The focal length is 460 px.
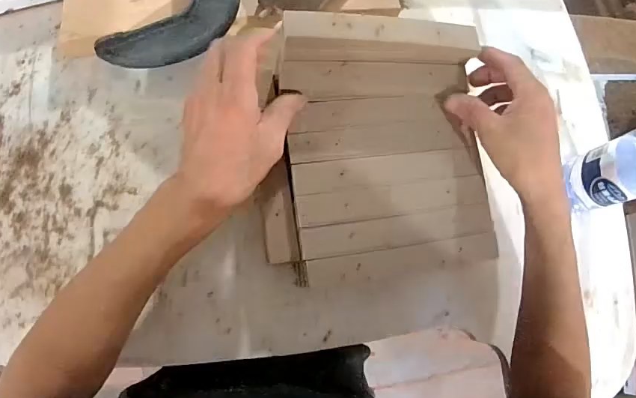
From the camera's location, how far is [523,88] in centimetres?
34.7

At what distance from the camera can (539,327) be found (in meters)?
0.362

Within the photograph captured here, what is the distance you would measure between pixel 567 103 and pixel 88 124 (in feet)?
1.819

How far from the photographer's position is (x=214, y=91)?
0.315 metres

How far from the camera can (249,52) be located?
0.322 m

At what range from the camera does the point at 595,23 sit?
0.842 metres

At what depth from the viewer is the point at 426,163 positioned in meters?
0.396

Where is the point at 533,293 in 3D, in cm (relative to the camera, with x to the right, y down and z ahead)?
(19.0, 8.4, 37.0)

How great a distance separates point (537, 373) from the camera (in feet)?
1.186

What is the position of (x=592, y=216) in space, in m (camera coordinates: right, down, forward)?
(0.330, 0.025, 0.482)

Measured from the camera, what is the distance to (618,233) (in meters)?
0.486

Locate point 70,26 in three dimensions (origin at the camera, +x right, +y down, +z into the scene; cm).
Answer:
(-26.4, -18.2, 41.7)

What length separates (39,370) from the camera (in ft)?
0.922
